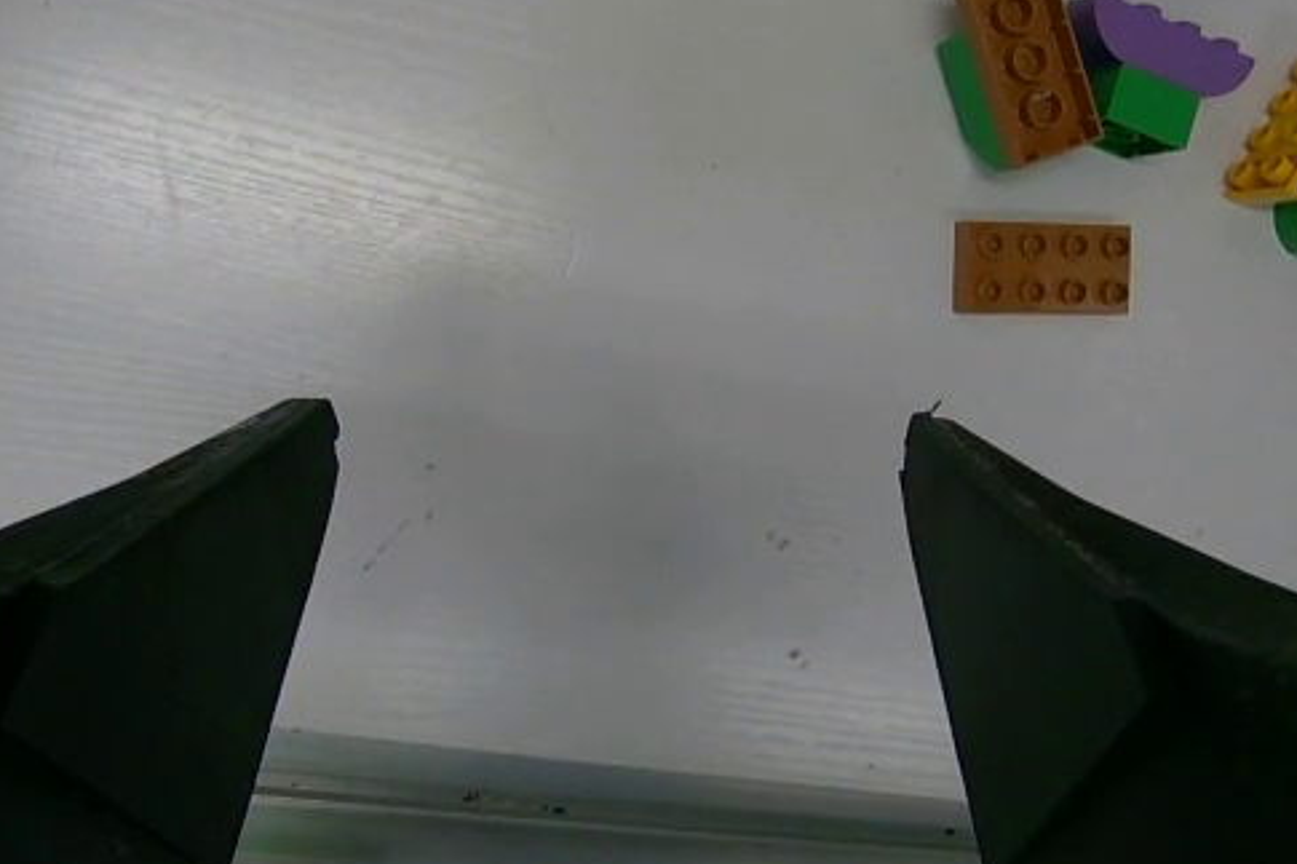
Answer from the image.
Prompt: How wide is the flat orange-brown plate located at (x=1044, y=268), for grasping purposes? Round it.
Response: 3 centimetres

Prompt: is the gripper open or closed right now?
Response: It's open, with a wide gap between the two jaws.

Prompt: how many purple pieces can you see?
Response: There is one purple piece, near the top right.

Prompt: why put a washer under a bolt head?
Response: It spreads the clamping load and protects the surface underneath.

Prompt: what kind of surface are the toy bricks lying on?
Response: They're on a whitish tabletop with a faint wood-grain look.

